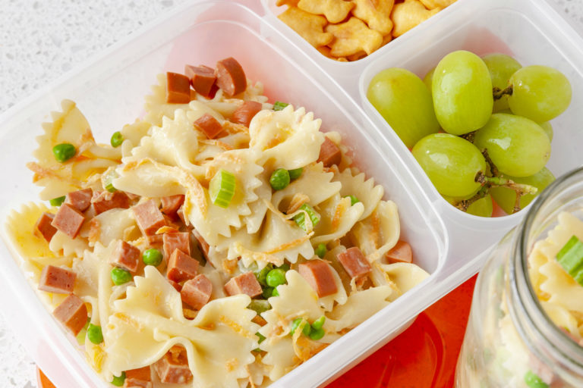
What's the camera's distance to the farfalle pasta piece @ (x=286, y=137) (centimeters)?

33.8

How far into the scene is the orange cracker @ (x=353, y=38), counting from the camera (centimeters)?

37.3

Which sits closer to the camera, the diced ham cube @ (x=72, y=314) or the point at (x=537, y=330), in this frame?

point at (x=537, y=330)

